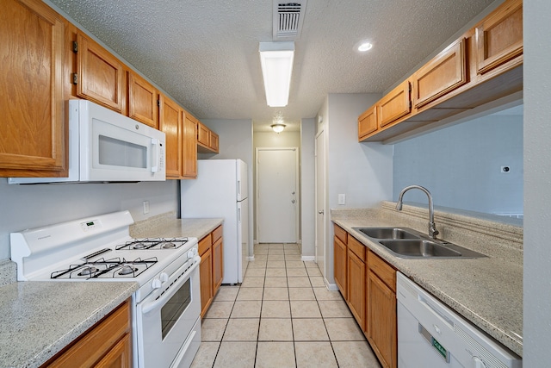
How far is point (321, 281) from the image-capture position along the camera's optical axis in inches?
120

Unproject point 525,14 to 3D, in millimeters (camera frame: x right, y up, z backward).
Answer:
(603, 409, -540)

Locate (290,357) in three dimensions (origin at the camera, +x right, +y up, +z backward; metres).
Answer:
(0.12, -1.34, -1.73)

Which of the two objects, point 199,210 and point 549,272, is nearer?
point 549,272

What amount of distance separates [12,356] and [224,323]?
176 cm

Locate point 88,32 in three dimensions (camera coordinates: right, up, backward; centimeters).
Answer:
(-133, 108, -159)

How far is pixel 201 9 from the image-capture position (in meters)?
1.39

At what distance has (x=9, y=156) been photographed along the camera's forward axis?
33.5 inches

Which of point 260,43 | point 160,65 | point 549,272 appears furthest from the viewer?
point 160,65

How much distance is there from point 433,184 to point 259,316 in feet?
9.56

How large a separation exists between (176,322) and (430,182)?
3.47 meters

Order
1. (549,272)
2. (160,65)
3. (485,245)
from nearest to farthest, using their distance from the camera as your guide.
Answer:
(549,272) < (485,245) < (160,65)

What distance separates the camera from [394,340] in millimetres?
1330

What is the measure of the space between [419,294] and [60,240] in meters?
1.93

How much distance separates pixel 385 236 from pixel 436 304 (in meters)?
1.25

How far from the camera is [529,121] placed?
0.53 m

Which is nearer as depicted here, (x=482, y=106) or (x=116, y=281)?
(x=116, y=281)

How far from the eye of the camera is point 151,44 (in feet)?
5.70

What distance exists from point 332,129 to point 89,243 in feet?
8.36

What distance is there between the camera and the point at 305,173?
153 inches

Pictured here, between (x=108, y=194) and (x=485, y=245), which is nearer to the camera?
(x=485, y=245)

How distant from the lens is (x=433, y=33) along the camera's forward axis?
163cm

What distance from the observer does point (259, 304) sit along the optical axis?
2.46 metres
